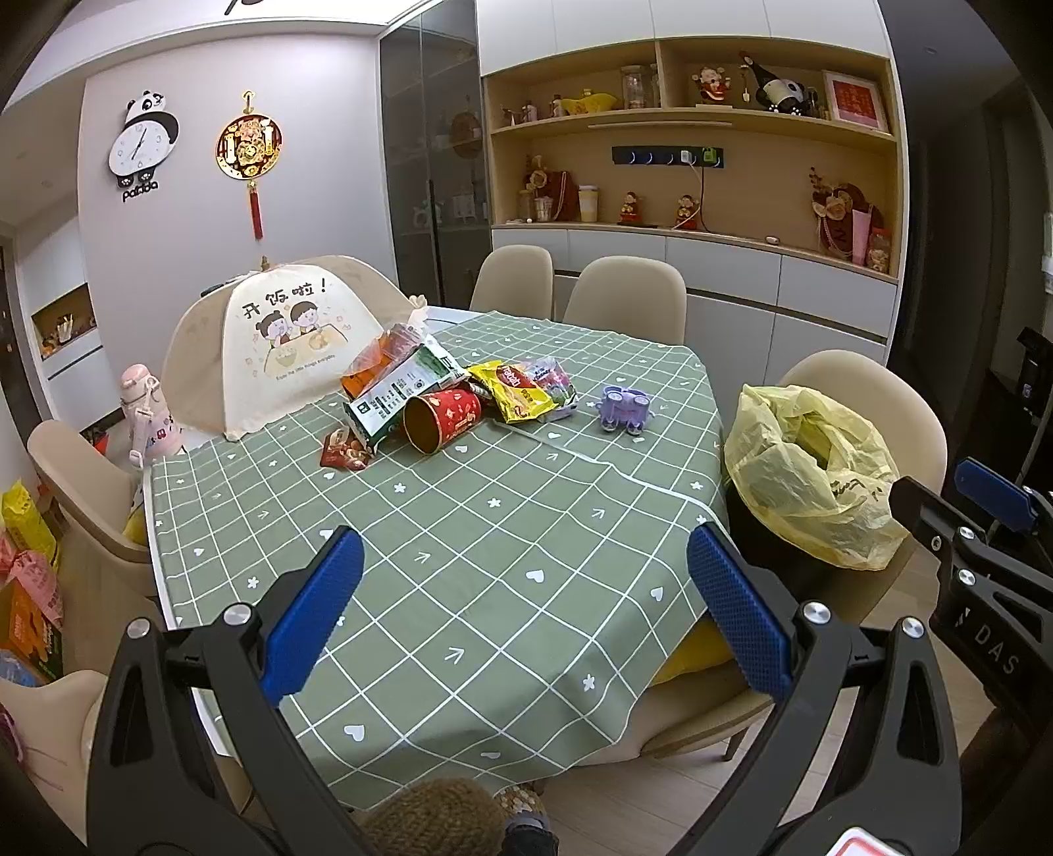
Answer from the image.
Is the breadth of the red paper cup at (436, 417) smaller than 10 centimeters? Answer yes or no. yes
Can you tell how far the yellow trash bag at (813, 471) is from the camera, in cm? 30.7 centimeters
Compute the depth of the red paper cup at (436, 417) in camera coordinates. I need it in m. 0.459 meters
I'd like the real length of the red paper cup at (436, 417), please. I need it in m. 0.099 meters
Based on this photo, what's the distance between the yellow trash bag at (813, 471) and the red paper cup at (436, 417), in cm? 40.6 centimeters
